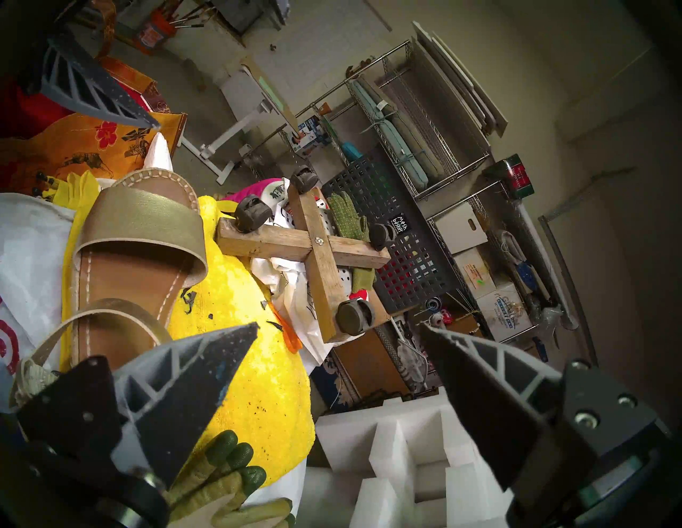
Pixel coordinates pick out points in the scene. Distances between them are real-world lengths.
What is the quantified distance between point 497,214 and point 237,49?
322.8cm

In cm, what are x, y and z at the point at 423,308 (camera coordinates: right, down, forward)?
(71.0, 41.4, 208.4)

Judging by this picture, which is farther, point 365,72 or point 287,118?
point 365,72

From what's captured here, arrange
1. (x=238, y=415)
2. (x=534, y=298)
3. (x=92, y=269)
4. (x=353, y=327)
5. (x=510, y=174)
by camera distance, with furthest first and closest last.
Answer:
(x=534, y=298) > (x=510, y=174) > (x=353, y=327) > (x=238, y=415) > (x=92, y=269)

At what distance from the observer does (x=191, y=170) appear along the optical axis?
176.9cm

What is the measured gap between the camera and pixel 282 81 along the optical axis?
2680mm

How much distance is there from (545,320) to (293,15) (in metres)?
4.004

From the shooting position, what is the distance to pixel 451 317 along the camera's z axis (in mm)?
2070

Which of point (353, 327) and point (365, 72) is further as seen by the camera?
point (365, 72)

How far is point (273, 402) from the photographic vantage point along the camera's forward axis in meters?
0.290

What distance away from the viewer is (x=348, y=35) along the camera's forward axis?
245.3 cm

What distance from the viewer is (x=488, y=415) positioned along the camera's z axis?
6.6 centimetres

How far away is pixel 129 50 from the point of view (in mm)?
1575

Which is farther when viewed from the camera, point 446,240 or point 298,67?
point 298,67

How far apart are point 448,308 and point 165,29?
337.5 centimetres

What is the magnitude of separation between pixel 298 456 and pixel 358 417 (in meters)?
0.899

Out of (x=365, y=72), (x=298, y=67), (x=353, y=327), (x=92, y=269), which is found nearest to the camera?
(x=92, y=269)

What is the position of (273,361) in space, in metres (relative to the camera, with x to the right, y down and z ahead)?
(-0.084, 0.135, 0.328)

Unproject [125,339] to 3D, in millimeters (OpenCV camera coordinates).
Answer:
(-137, 53, 147)

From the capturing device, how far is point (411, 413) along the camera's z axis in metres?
0.952

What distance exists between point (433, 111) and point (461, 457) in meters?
2.382

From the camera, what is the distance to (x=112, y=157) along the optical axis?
0.284 meters

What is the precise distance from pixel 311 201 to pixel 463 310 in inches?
77.60
